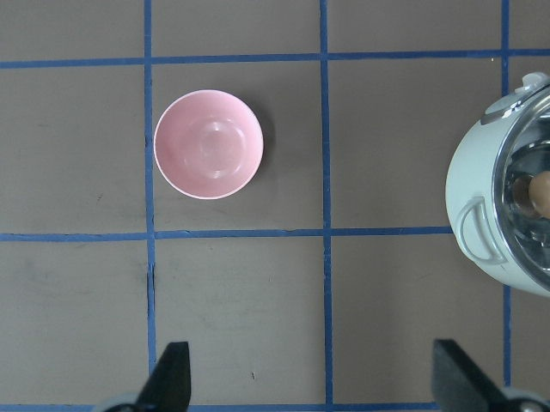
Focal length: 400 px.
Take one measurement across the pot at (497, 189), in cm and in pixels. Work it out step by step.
Real span ~ 20.9 cm
Edge pixels: (498, 100), (498, 280)
Apparent span = 280 - 100 = 180 px
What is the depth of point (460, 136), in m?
0.533
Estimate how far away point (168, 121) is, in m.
0.495
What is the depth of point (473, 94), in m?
0.533
